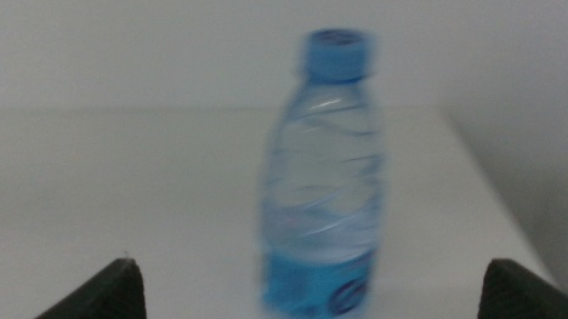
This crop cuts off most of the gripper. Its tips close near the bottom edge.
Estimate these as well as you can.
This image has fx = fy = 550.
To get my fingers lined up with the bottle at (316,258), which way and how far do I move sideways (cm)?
1.1 centimeters to the right
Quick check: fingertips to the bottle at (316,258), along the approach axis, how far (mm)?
142 millimeters
